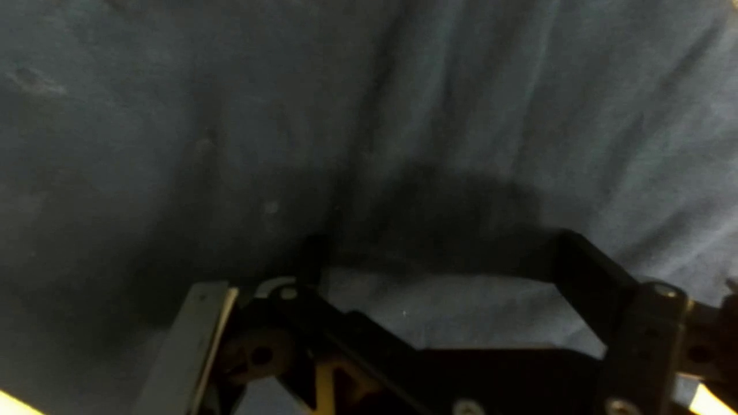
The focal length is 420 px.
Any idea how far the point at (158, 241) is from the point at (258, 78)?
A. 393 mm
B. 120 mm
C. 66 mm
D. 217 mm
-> C
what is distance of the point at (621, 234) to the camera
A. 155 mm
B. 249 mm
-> A
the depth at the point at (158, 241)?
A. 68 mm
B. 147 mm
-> B
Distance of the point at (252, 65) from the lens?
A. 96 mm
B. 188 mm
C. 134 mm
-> C
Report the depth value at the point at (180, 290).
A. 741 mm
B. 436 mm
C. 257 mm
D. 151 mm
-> D
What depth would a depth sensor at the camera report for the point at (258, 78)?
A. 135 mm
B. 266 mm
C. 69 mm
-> A
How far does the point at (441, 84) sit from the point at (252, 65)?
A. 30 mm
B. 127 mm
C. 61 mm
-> C
